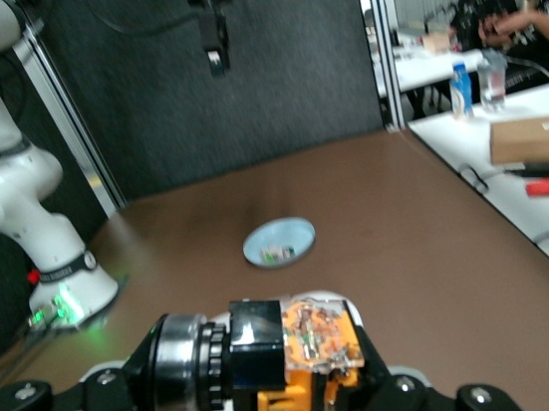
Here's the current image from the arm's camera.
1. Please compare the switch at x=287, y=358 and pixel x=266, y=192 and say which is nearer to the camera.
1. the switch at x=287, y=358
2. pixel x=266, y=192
1
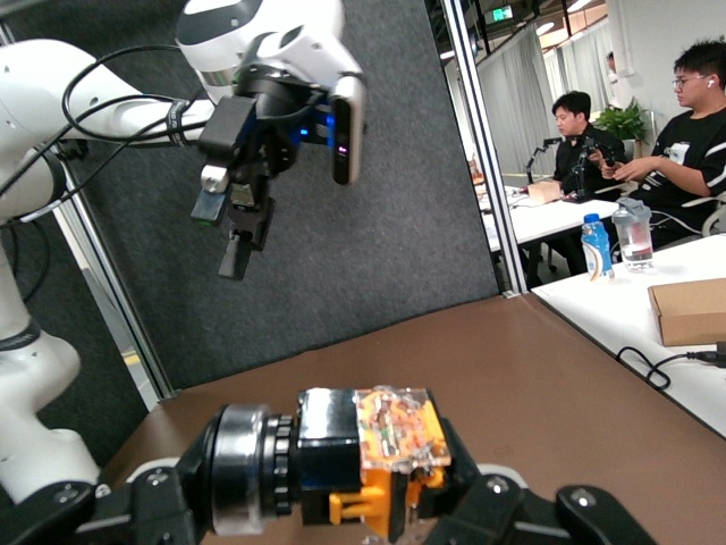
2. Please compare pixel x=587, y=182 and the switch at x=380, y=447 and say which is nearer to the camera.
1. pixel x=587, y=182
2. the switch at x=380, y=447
2
